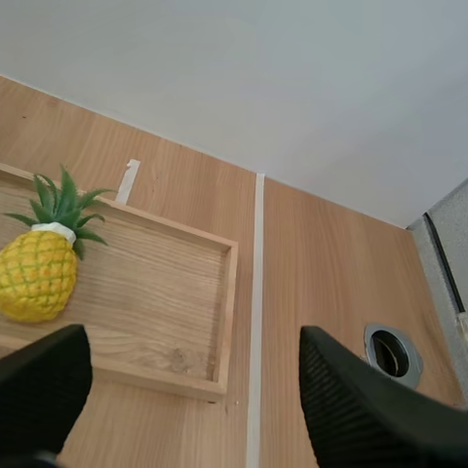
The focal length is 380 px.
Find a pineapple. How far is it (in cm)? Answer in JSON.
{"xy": [30, 280], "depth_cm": 25.5}
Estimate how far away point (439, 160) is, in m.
0.498
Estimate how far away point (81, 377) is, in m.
0.108
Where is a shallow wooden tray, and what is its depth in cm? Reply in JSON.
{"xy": [153, 296], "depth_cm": 34.7}
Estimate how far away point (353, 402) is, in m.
0.073
